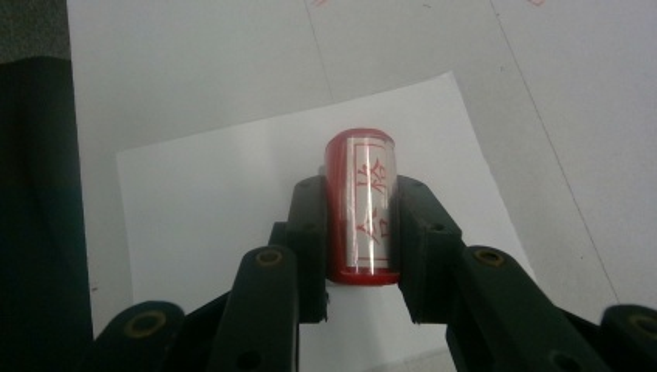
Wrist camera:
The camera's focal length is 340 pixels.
**How far off is the white paper sheet at (233, 202) from whoever took this picture? (in metres) Roughly is fine.**
0.13 m

**Where along the depth axis is the point at (103, 270), counting from the camera? (in metres) Roughly is fine.**
0.13 m

**closest to cam between the point at (335, 87) and the point at (378, 316)?**
the point at (378, 316)

**I need the actual distance from the point at (335, 87) to the white paper sheet at (233, 202), not the on-screen one. (in metres) Roughly is fine.**
0.07 m

**How much depth separates the point at (372, 192) from the point at (467, 157)? (in metres) Roughly is fine.**
0.05 m

